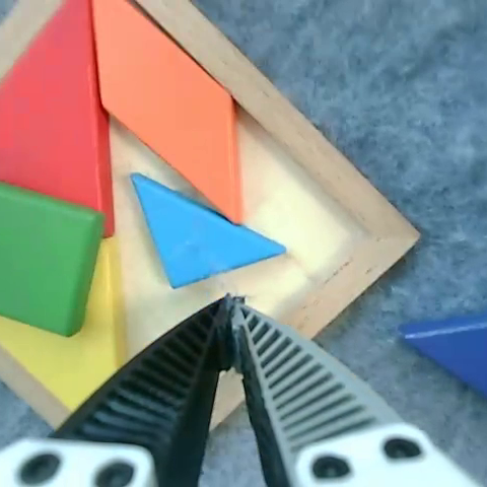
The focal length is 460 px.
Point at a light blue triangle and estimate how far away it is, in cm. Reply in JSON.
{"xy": [195, 238], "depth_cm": 12.6}
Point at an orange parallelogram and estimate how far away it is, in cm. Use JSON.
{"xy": [170, 102], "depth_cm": 11.9}
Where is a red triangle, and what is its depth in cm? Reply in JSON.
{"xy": [35, 131], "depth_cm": 12.4}
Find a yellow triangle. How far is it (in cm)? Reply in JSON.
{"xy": [55, 351], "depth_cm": 13.4}
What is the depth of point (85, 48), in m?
0.119
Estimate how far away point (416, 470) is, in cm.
6.9
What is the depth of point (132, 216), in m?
0.133
